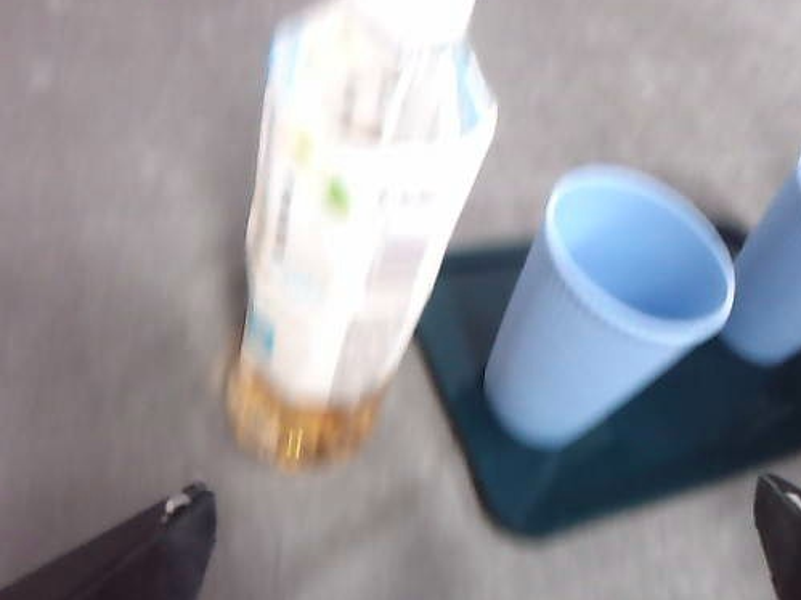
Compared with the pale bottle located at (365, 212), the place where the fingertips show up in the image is lower.
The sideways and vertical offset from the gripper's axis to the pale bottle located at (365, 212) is 3.5 cm to the left and 3.0 cm up.
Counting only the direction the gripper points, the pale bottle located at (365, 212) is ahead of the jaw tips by 9.4 cm.
